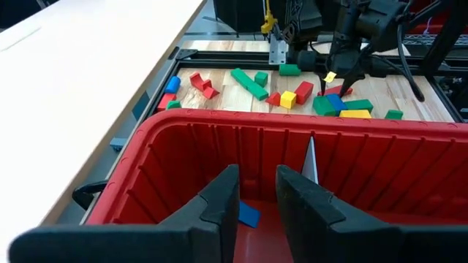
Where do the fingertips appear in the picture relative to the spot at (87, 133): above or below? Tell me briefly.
The fingertips appear below the spot at (87, 133) in the picture.
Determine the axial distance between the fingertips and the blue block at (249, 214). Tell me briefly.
To be level with the blue block at (249, 214), the gripper must still advance 23.5 cm.
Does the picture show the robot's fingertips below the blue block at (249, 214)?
No.
